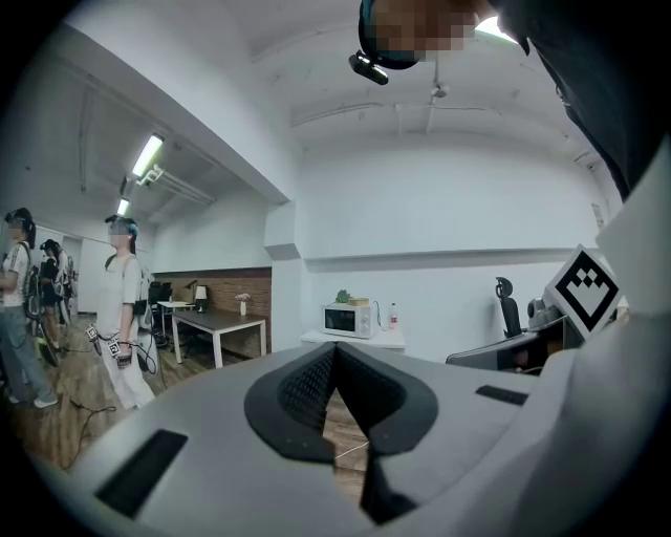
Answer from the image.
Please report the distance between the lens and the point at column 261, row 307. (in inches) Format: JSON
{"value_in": 80.9}
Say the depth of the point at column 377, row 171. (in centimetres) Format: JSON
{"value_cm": 161.1}
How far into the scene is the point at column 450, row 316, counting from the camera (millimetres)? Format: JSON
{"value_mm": 1348}
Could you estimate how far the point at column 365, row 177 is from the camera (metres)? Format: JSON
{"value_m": 1.646}
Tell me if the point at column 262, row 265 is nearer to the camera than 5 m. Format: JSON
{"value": true}
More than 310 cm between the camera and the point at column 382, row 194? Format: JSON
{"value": false}
